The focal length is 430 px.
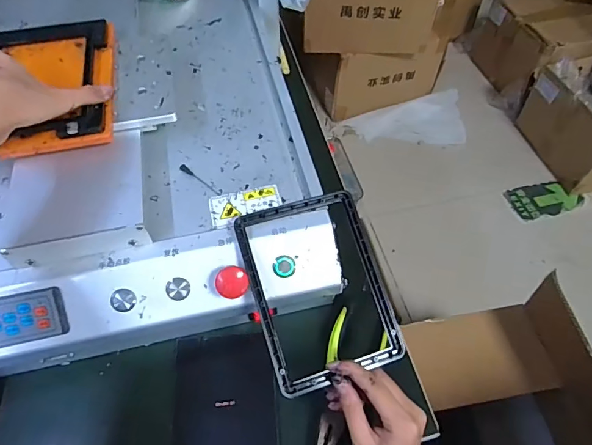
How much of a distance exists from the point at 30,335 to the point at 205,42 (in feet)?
1.360

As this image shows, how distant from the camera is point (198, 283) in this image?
0.396 m

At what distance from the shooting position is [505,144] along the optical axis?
5.548 feet

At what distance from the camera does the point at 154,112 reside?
17.44 inches

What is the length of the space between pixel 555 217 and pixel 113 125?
1.502m

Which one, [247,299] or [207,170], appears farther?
[207,170]

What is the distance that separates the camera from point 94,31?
0.492 metres

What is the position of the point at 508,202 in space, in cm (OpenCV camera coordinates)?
(77.7, -7.5, 156.1)

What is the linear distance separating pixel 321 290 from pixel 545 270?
4.108 ft

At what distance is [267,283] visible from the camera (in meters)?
0.403

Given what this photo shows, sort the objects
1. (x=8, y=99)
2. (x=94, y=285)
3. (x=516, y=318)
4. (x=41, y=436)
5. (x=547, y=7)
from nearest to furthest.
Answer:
(x=8, y=99) → (x=94, y=285) → (x=41, y=436) → (x=516, y=318) → (x=547, y=7)

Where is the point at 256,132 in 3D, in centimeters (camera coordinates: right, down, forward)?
(-4.5, -10.1, 48.1)

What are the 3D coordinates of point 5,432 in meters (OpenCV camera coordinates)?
(-0.287, 0.207, 0.421)

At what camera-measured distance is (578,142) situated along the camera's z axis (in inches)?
57.21

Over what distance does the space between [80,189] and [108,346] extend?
0.175 m

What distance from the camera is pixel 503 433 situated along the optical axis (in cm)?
77.8

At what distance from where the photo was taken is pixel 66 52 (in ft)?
1.608

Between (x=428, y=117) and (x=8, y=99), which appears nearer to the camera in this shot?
(x=8, y=99)

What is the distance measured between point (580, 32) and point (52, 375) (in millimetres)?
1957

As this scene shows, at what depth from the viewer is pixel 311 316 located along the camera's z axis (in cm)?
47.4

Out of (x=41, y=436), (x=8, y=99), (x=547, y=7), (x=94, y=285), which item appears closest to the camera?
(x=8, y=99)

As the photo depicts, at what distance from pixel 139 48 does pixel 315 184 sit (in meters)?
0.274

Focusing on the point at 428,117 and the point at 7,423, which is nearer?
the point at 7,423
